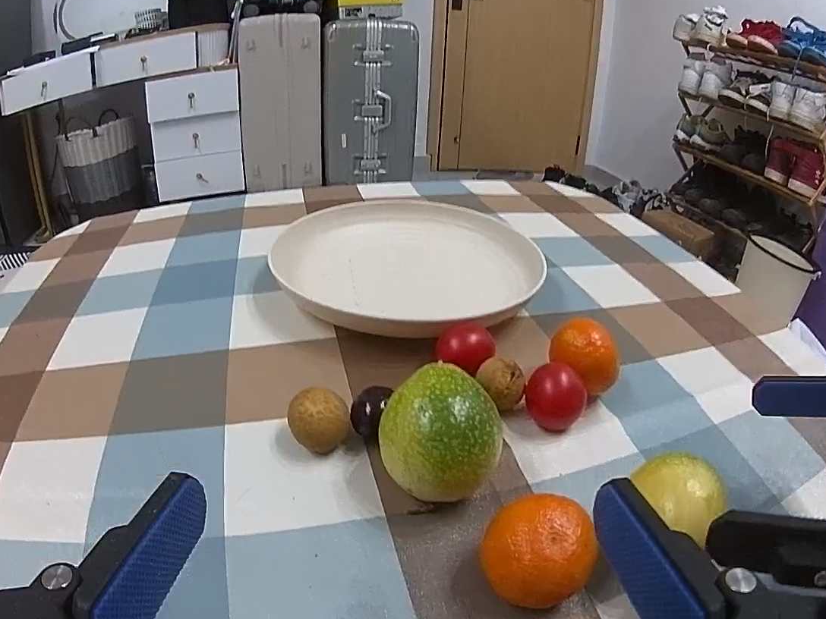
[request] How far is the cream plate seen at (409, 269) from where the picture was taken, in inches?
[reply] 15.9 inches
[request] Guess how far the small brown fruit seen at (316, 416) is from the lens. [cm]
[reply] 22.5 centimetres
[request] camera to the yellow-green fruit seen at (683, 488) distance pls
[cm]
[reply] 15.9 centimetres
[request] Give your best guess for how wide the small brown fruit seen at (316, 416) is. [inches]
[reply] 1.3 inches
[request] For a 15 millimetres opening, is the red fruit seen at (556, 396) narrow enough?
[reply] no
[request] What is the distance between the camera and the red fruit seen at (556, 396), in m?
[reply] 0.242 metres
